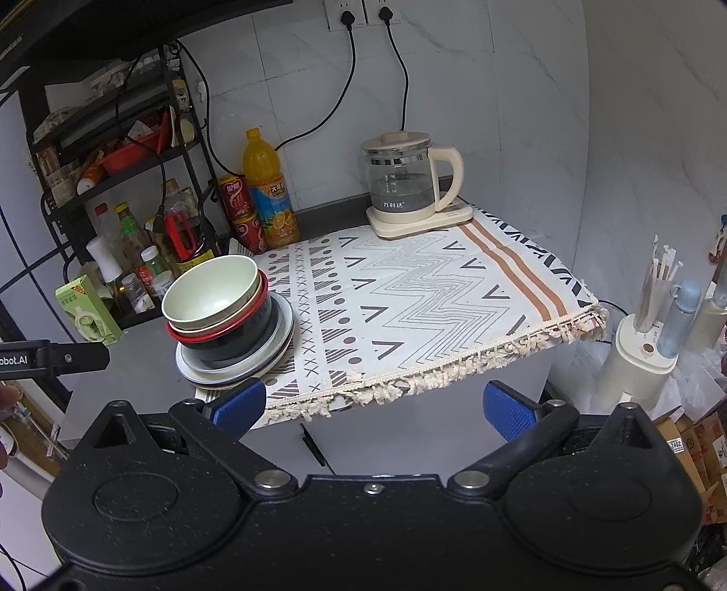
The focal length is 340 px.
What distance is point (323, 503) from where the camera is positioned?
5.1 centimetres

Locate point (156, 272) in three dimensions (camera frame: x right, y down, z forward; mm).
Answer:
(-461, -57, 609)

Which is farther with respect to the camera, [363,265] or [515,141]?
[515,141]

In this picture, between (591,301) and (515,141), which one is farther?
(515,141)

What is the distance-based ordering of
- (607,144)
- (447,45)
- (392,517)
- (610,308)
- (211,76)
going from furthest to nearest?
(610,308), (607,144), (447,45), (211,76), (392,517)

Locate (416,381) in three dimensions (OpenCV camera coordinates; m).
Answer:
(0.057, 0.108, 0.437)

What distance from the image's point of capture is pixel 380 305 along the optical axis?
0.536 m

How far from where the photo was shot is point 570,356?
37.30 inches

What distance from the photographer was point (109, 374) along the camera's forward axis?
503 mm

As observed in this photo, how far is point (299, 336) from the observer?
507 mm

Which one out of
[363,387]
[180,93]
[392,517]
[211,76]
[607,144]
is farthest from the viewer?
[607,144]

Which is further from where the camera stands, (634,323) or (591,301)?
(634,323)

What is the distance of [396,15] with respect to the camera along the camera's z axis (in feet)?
1.871

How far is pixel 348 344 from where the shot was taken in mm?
480

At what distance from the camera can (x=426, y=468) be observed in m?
0.664

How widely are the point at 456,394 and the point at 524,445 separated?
502 mm

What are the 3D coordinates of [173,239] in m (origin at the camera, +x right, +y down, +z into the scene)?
(-0.378, -0.113, 0.552)

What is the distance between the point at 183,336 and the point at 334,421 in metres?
0.262

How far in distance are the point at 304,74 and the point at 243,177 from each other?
268 millimetres

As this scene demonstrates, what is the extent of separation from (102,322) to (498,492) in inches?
30.48

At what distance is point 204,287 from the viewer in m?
0.475

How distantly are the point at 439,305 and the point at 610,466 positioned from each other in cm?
46.7

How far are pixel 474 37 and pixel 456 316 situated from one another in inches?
27.96
